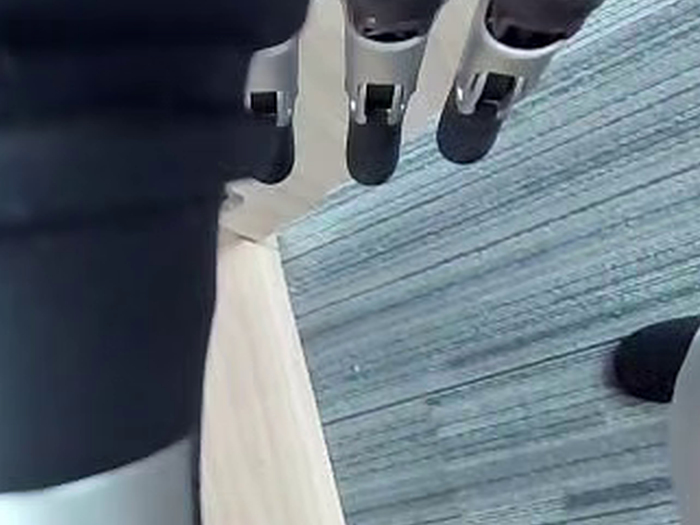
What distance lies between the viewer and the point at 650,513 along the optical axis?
55.1 centimetres

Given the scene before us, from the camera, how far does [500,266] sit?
62.1cm

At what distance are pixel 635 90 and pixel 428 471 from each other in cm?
37.3

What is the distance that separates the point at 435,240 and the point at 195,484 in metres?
0.596

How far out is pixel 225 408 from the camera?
22.75 inches

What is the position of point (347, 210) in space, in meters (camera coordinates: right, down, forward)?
(-0.004, -0.053, 0.688)

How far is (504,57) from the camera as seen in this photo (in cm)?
13.2

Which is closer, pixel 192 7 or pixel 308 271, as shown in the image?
pixel 192 7

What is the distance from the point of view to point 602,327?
1.888 ft

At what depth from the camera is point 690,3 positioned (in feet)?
1.909

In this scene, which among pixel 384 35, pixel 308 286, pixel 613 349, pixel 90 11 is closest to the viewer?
pixel 90 11

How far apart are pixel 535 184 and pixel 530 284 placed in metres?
0.088

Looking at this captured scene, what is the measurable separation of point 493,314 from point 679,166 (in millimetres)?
185

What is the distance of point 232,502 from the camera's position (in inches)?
21.79

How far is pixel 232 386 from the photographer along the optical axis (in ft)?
1.941

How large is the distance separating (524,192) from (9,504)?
597 mm

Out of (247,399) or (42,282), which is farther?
(247,399)

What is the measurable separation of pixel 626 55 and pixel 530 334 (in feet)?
0.801

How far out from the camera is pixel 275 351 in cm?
64.7

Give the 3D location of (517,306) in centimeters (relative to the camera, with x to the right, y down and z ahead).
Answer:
(14.9, 4.1, 61.2)

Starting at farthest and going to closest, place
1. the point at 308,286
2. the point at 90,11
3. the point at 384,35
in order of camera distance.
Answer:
the point at 308,286 > the point at 384,35 > the point at 90,11

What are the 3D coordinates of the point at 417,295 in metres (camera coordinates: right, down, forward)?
(0.064, 0.033, 0.649)

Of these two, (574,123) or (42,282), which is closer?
(42,282)
